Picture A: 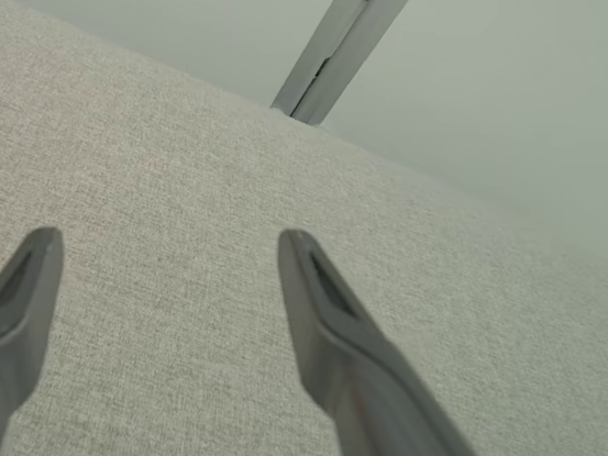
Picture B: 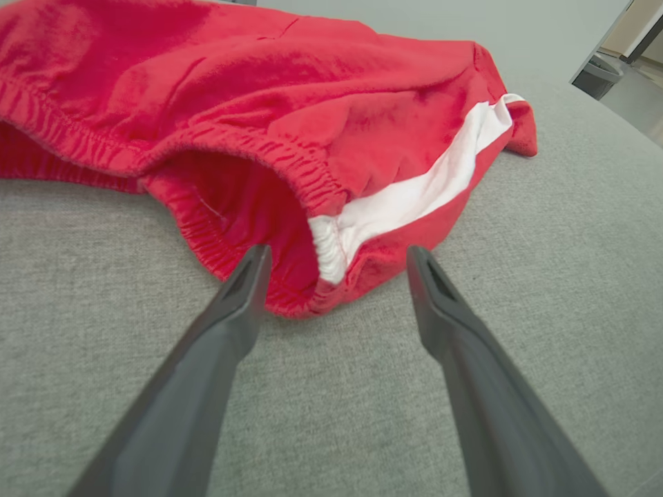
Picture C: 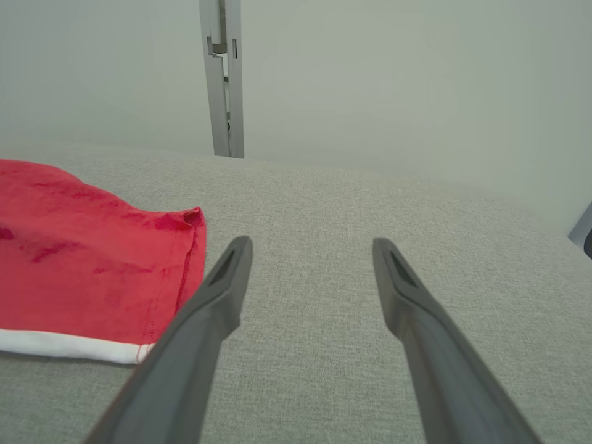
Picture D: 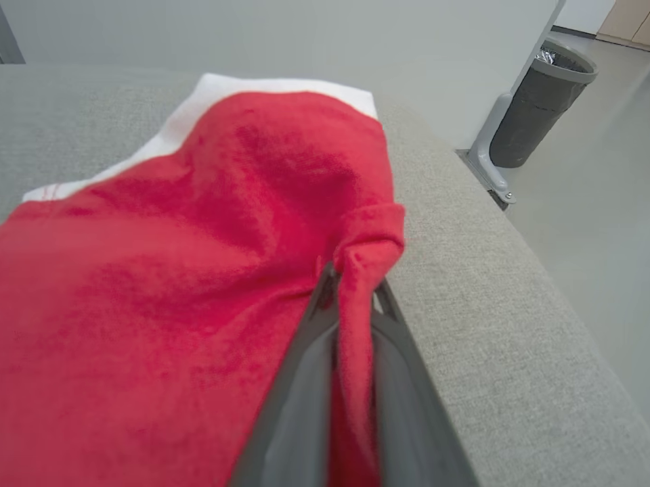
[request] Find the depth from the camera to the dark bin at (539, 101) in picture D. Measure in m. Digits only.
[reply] 0.834
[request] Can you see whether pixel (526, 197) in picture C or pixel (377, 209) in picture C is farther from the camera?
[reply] pixel (526, 197) in picture C
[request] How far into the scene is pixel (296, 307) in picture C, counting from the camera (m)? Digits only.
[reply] 0.228
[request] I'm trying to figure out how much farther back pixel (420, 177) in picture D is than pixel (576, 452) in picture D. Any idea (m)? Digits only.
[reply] 0.134
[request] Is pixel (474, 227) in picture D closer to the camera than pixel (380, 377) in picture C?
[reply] no
